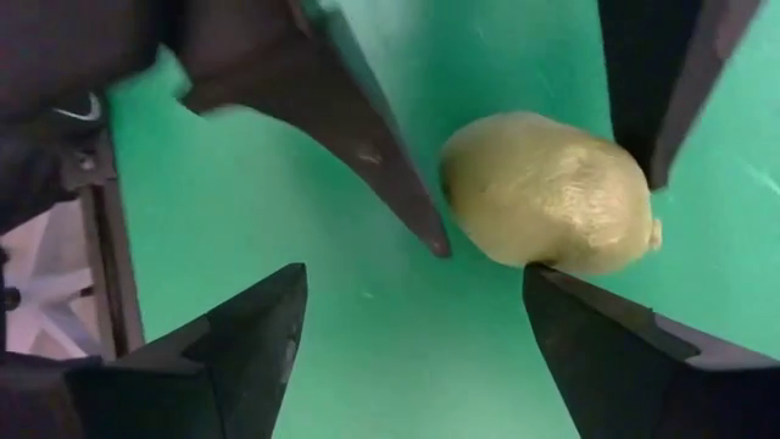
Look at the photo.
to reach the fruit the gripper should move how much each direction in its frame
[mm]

right by 30, up by 28, back by 0

